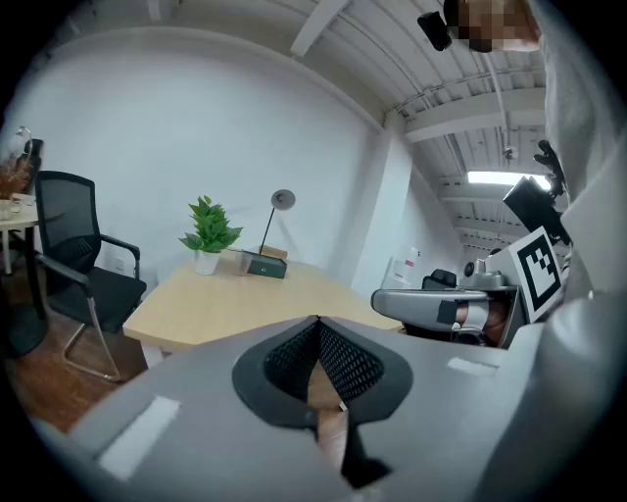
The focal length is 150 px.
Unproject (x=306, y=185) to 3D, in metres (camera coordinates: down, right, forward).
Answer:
(-0.541, -0.080, 1.212)

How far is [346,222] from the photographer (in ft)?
4.835

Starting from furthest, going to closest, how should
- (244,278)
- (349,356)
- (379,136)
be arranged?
(379,136)
(244,278)
(349,356)

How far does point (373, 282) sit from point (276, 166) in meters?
1.448

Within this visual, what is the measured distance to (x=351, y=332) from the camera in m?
0.083

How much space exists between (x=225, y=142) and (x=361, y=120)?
1436 mm

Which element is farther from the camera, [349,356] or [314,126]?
[314,126]

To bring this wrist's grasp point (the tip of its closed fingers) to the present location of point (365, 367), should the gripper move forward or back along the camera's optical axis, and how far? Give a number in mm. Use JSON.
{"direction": "back", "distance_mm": 51}

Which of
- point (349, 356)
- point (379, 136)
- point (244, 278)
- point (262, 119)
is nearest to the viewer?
point (349, 356)

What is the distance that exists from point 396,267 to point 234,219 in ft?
5.918

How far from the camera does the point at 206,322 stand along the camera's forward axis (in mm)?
268

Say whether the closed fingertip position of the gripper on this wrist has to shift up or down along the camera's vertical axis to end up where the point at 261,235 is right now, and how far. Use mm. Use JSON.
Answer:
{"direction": "up", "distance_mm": 155}

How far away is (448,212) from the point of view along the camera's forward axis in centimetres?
274.8

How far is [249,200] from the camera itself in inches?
40.60

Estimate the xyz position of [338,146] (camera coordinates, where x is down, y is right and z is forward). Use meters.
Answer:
(-0.995, 0.224, 1.265)

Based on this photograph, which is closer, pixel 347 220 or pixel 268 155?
pixel 268 155

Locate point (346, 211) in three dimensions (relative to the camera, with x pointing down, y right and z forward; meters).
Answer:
(-0.378, 0.311, 1.449)

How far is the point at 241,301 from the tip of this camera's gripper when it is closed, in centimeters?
39.8

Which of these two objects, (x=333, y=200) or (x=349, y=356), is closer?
(x=349, y=356)

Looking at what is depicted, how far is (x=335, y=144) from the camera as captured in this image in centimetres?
124.7

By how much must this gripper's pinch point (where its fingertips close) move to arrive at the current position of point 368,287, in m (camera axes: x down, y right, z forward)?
(0.360, 0.555, 1.371)

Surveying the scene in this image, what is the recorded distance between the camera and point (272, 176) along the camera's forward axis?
107.3 centimetres

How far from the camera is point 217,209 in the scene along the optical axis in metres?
0.478

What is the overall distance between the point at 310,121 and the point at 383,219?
3.827 ft

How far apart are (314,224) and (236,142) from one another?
92.3 centimetres

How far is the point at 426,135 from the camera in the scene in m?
1.191

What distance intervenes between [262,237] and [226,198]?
397 millimetres
